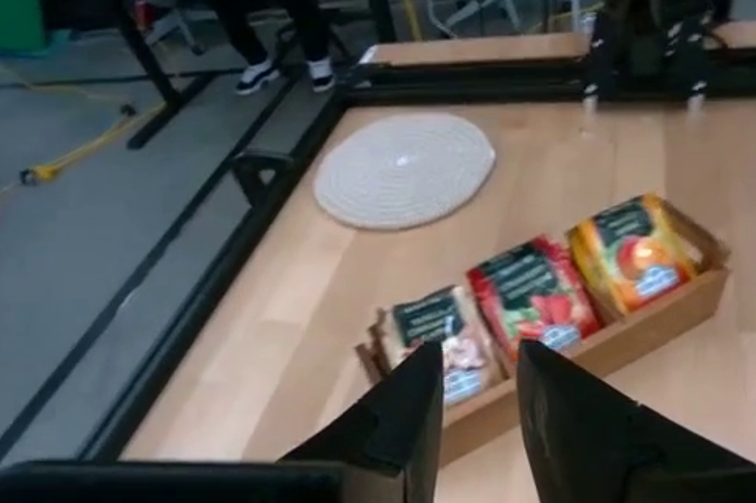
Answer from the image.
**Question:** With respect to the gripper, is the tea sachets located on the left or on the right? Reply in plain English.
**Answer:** The tea sachets? right.

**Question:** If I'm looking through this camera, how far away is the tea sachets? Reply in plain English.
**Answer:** About 33.4 centimeters from the camera.

